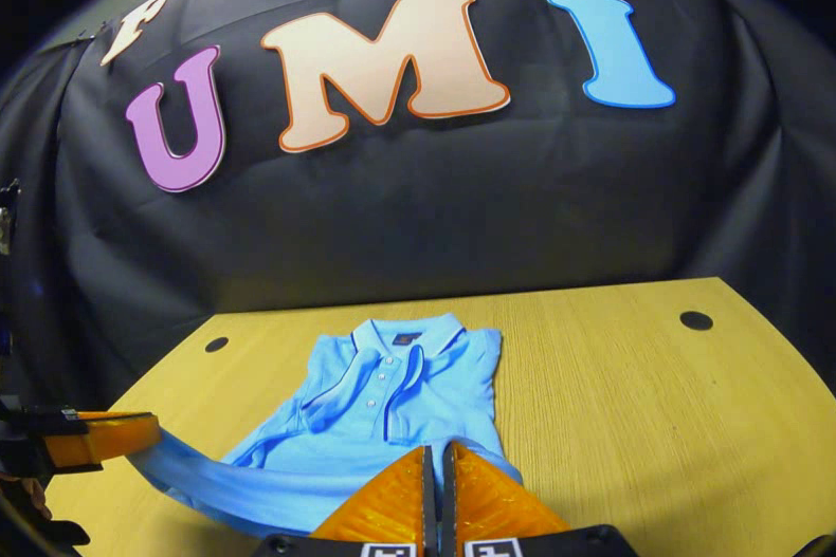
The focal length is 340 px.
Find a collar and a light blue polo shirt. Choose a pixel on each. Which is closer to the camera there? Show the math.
Collar: pixel (437, 328), depth ~ 50.4 cm
Light blue polo shirt: pixel (395, 396), depth ~ 35.5 cm
Comparison: 35.5 < 50.4
Answer: light blue polo shirt
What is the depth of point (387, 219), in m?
0.51
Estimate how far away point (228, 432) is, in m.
0.34
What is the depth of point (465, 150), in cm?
44.2
